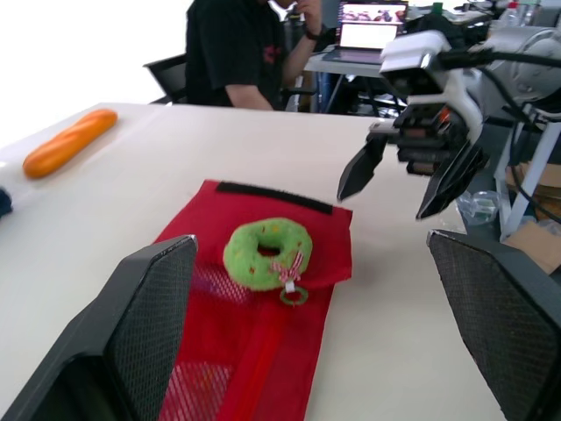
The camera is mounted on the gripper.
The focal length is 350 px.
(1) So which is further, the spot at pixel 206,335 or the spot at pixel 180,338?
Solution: the spot at pixel 206,335
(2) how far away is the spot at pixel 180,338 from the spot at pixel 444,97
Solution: roughly 28.2 cm
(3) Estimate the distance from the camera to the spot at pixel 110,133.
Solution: roughly 66.2 cm
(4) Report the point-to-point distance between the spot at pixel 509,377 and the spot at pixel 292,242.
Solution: roughly 22.8 cm
